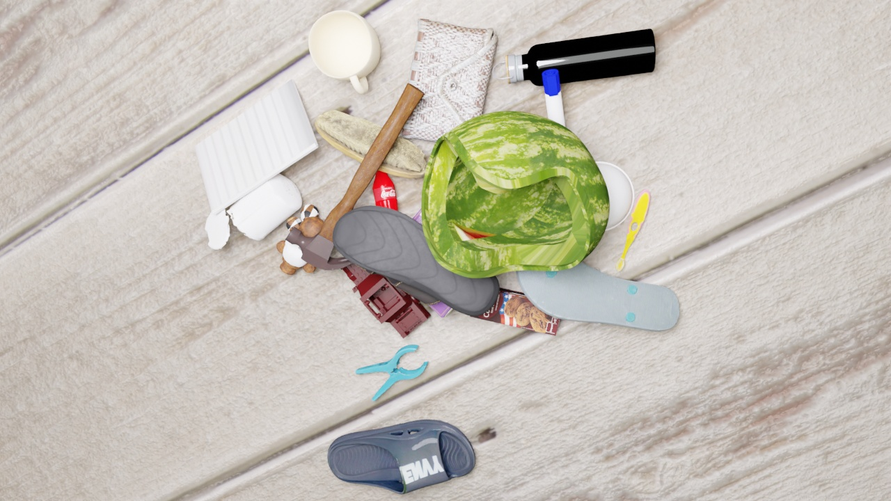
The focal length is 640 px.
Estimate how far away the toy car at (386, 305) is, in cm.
105.3
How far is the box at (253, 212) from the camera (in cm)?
105.2
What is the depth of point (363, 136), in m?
0.987
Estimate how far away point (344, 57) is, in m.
0.922
